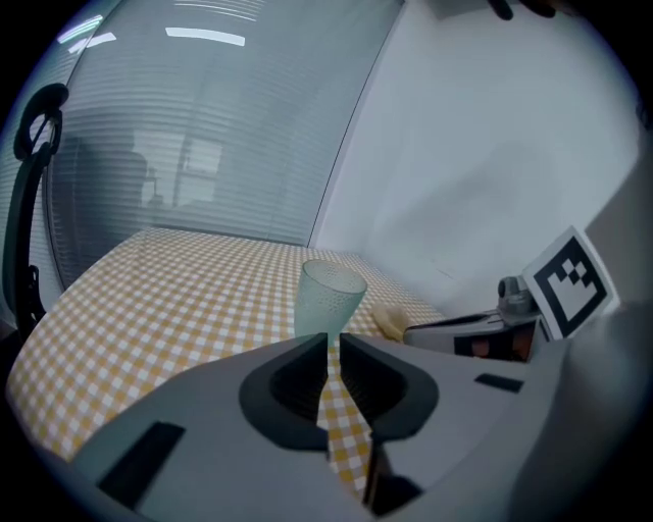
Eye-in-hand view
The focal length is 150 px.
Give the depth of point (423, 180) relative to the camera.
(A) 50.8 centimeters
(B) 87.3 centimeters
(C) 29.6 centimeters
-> A
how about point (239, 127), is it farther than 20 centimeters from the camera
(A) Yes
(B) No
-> A
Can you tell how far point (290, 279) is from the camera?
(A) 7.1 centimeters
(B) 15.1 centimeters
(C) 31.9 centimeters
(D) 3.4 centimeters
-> C
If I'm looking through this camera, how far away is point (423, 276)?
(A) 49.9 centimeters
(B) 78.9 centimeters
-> A
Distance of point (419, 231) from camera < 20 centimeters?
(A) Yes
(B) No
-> B
